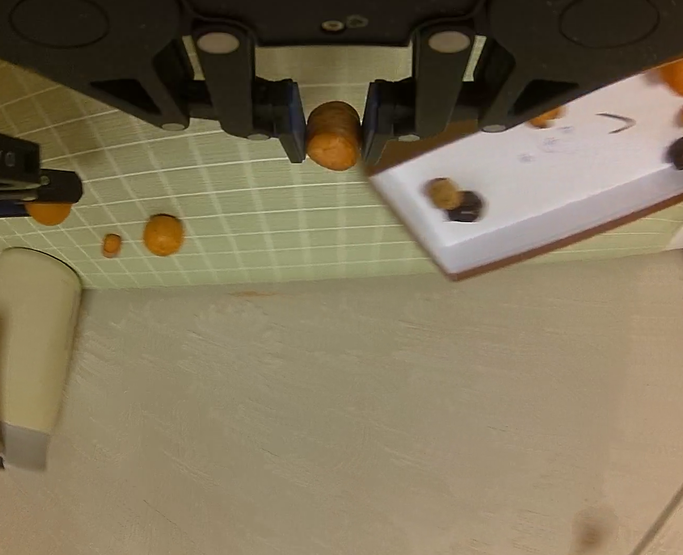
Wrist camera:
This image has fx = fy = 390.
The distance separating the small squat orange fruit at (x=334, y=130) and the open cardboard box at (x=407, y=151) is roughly 12.2cm.
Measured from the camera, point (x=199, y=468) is 40.8cm away.
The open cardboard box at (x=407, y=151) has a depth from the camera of 23.9cm.
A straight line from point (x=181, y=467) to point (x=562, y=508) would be 47.5cm long.
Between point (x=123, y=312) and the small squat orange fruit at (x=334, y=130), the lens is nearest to the small squat orange fruit at (x=334, y=130).
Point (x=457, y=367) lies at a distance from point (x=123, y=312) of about 45.5cm.
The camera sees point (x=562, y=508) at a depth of 37.5cm.
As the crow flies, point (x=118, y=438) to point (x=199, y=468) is 11.9cm.
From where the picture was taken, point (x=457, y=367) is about 46.5cm away.
